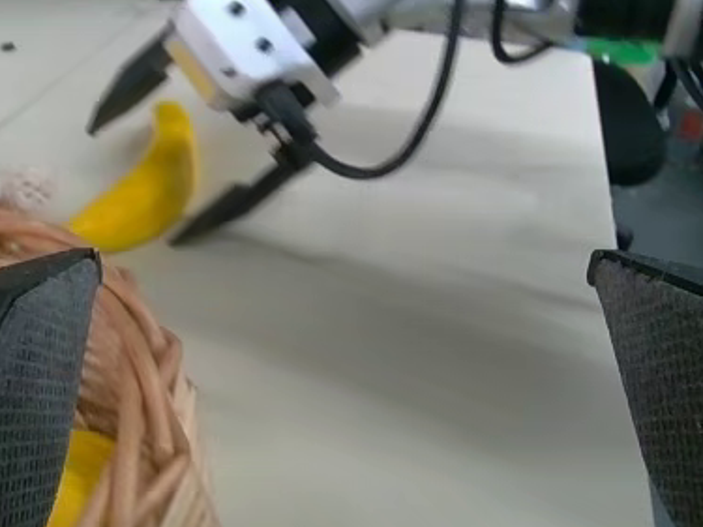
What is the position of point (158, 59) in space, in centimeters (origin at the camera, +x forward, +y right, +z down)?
(35.5, -9.6, -10.2)

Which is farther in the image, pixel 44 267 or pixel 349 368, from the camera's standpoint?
pixel 349 368

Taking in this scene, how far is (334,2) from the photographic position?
13.12 inches

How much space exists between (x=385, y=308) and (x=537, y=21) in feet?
0.482

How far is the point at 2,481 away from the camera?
69 millimetres

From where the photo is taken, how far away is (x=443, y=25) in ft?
1.145

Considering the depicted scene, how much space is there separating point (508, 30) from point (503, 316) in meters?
0.132

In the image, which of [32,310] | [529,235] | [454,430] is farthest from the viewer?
[529,235]

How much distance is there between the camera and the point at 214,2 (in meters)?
0.303

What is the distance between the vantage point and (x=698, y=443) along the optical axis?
0.274ft

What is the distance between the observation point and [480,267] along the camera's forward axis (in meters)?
0.385

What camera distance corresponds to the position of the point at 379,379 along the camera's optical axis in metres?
0.317

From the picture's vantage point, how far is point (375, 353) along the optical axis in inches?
12.97

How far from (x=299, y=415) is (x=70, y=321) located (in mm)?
214

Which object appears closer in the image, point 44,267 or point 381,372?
point 44,267

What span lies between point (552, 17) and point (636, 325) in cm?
26.7

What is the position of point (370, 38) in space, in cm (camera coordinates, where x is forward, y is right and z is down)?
(34.8, 0.9, -10.7)

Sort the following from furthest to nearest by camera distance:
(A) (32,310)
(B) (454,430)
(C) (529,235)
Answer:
(C) (529,235)
(B) (454,430)
(A) (32,310)

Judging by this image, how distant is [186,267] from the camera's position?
1.206ft

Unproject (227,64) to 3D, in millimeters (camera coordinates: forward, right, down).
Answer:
(296, -51, -81)

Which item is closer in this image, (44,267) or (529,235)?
(44,267)

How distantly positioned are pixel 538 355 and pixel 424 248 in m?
0.086

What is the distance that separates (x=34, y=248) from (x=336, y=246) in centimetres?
19.1
